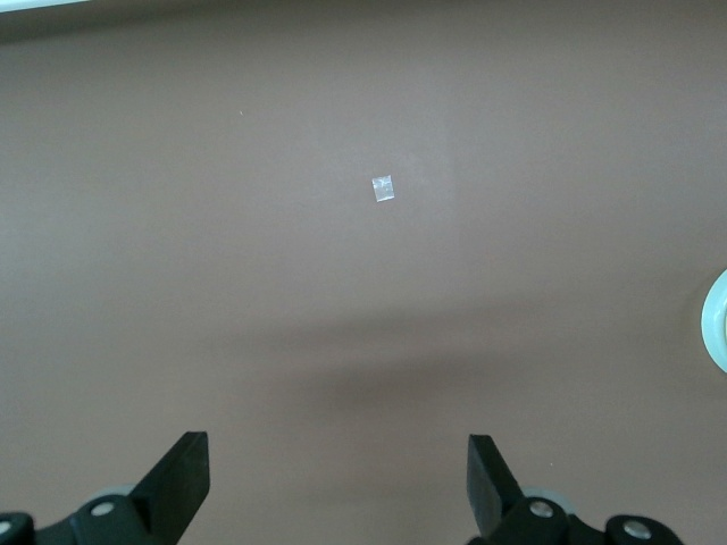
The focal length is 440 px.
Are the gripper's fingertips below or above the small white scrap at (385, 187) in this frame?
below
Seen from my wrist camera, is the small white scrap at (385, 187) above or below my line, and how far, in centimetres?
up: 14.2 cm
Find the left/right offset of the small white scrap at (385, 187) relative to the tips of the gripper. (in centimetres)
right: 3.4 cm
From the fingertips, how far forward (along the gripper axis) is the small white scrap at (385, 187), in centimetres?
42.5 cm
